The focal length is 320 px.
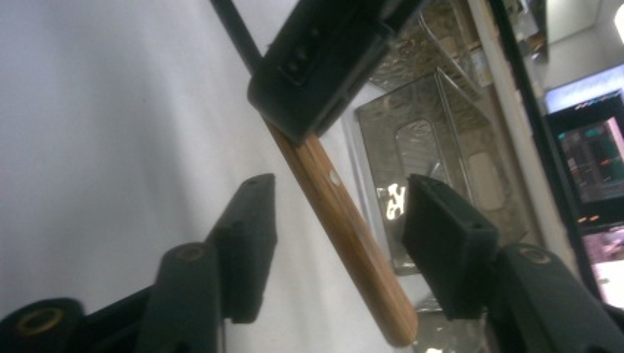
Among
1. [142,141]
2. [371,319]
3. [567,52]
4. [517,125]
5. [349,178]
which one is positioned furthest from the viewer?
[567,52]

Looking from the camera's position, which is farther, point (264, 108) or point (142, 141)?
point (142, 141)

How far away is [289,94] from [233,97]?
94 mm

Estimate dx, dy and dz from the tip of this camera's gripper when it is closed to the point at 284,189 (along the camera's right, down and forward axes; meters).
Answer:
(-0.024, 0.001, 0.075)

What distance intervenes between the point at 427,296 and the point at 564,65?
127.31 inches

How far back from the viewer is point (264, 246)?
82 millimetres

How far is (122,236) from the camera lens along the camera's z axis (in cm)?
11.3

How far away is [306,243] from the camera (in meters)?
0.189

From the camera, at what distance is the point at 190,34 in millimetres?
163

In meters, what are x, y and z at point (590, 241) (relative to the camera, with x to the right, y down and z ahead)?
(1.221, 0.286, 1.388)

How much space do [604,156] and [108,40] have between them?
1.865 metres

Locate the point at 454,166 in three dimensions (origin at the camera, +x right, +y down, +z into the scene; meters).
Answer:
(0.102, -0.007, 0.229)

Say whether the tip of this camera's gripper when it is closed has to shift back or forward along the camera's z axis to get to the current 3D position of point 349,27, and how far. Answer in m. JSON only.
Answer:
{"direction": "back", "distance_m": 0.032}

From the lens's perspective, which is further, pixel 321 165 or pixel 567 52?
pixel 567 52

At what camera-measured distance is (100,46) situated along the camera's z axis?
125 millimetres

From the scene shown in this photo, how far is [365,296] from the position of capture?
10.7 cm

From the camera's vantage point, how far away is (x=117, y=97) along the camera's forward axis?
4.91 inches

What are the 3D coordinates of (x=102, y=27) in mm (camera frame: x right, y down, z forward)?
(-84, -60, 128)

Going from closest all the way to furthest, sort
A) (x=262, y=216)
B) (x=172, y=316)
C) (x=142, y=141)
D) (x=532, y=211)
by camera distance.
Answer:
(x=172, y=316), (x=262, y=216), (x=142, y=141), (x=532, y=211)

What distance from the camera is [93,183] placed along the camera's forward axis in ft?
0.361

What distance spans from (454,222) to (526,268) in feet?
0.055

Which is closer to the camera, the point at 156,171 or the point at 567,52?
the point at 156,171

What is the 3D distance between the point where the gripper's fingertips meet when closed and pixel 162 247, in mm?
70

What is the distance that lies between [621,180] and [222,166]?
182.3 cm

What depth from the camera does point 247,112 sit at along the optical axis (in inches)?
7.13

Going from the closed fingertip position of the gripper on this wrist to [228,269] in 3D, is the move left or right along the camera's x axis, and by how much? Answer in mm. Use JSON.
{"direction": "left", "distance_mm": 27}

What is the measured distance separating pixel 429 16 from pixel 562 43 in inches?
118.28
